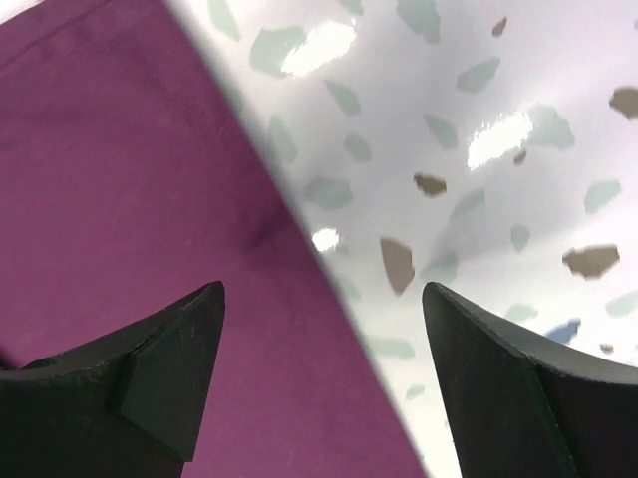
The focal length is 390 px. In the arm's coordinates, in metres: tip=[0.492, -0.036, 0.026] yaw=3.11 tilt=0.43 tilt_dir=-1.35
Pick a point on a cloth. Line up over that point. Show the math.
Cloth: pixel (141, 198)
Going straight down, the gripper lands at: (327, 272)
Offset right in the image ≈ -0.074 m
Offset up in the image ≈ 0.031 m
Image right, in the arm's axes = (cos(yaw), sin(yaw)) = (cos(3.11), sin(3.11)) = (-1.000, 0.032)
Image up, in the arm's axes = (-sin(yaw), cos(yaw)) = (-0.032, -1.000)
Move = offset right × image right + offset up × image up = -0.074 × (-1.000, 0.032) + 0.031 × (-0.032, -1.000) = (0.073, -0.033) m
New position = tip + move = (0.492, -0.036) + (0.073, -0.033) = (0.565, -0.069) m
Distance to move = √(0.073² + (-0.033)²) = 0.080 m
Lined up before moving (within 0.02 m)? 0.080 ≥ 0.02, so no
